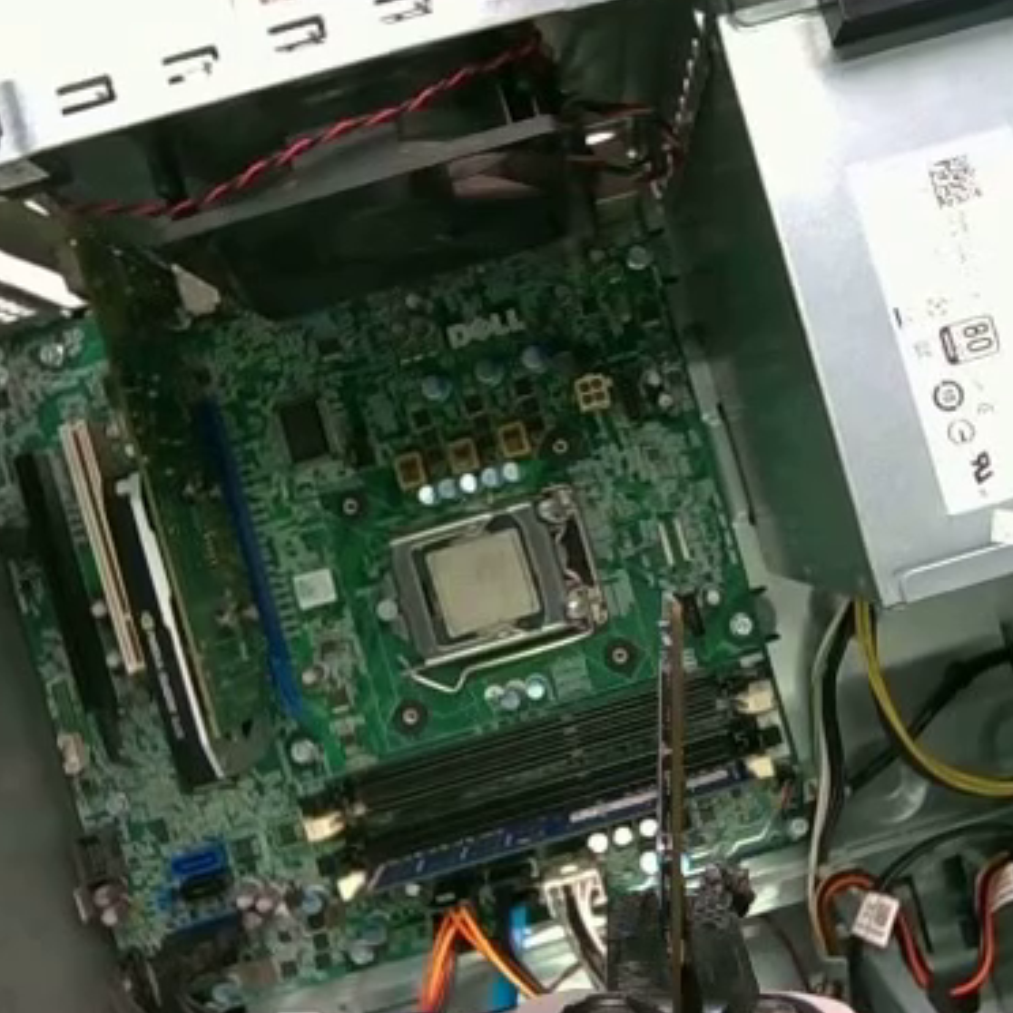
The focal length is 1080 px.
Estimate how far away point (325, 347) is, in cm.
37.0
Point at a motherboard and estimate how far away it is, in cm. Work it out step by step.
Position in the image: (349, 559)
Edges: (35, 659), (720, 490)
Size in the image = √((720 - 35)² + (659 - 490)²) = 706 px
Actual size ≈ 24.3 cm
Distance = focal length × actual size / size in the image = 1080 × 24.3 / 706 = 37.2 cm
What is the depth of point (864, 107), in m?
0.23
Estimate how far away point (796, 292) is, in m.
0.23
